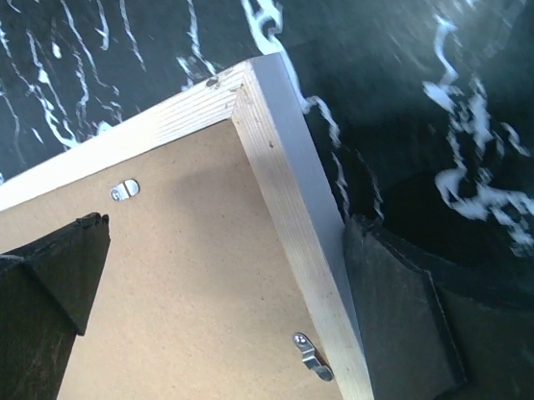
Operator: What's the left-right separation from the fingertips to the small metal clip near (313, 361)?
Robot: right by 3.6cm
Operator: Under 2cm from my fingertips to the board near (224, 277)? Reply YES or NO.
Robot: NO
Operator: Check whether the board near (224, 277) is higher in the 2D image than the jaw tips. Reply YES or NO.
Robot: NO
